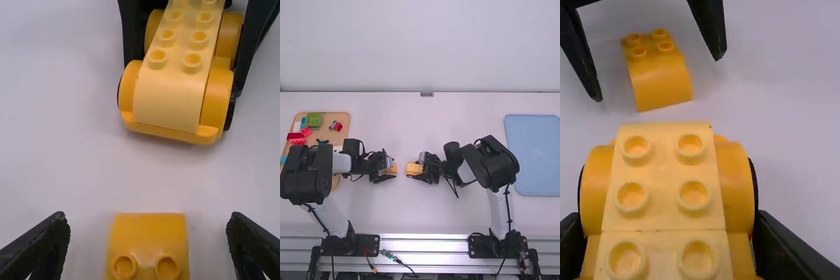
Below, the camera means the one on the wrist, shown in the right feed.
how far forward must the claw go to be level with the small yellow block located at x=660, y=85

7.5 cm

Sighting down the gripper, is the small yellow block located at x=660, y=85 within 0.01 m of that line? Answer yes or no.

no

